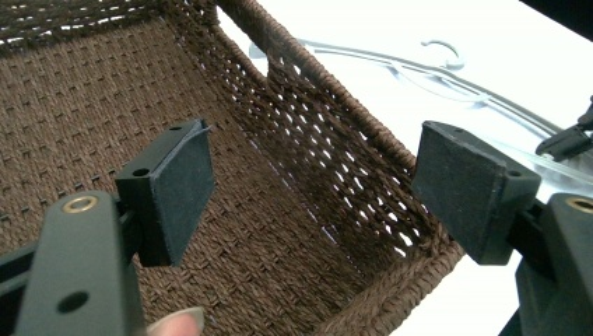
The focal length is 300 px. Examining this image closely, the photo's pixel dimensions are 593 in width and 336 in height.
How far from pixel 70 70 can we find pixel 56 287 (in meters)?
0.307

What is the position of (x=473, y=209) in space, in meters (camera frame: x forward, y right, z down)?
(0.082, 0.048, 0.011)

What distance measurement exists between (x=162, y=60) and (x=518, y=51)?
48.3 centimetres

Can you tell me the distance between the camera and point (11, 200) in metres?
0.211

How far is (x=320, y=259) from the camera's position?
0.729ft

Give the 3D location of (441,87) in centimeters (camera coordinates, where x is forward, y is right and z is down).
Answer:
(36.3, 17.4, -9.7)

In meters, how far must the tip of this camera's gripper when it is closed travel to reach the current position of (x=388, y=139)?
0.053

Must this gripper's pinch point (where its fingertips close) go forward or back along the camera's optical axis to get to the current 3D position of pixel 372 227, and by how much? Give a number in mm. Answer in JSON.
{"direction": "forward", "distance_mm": 72}

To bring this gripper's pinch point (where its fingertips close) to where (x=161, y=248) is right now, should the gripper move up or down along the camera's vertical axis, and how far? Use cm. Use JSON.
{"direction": "down", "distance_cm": 2.6}

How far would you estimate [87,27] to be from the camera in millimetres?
310

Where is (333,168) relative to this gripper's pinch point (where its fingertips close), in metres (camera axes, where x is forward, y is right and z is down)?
(0.081, 0.018, 0.005)

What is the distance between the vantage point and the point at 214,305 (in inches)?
7.67

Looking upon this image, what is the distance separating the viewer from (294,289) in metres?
0.208

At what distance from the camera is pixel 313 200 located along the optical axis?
0.755ft

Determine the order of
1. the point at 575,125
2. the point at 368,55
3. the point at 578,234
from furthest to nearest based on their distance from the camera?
the point at 368,55 → the point at 575,125 → the point at 578,234

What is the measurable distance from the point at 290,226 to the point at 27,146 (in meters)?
0.214

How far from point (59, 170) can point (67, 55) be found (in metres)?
0.134

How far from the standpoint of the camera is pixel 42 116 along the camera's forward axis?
25.1 centimetres

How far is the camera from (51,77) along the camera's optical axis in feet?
0.898

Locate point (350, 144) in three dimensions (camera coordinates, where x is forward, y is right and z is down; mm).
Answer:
(165, 29, -13)

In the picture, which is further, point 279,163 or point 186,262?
point 279,163

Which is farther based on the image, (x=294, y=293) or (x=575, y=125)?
(x=575, y=125)

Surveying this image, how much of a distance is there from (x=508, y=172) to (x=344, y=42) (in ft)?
1.129

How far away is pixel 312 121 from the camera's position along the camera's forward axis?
0.187m

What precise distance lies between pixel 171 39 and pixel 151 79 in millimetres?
62

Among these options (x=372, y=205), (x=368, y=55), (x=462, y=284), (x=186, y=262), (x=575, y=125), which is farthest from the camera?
(x=368, y=55)

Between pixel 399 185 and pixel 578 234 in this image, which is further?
pixel 399 185
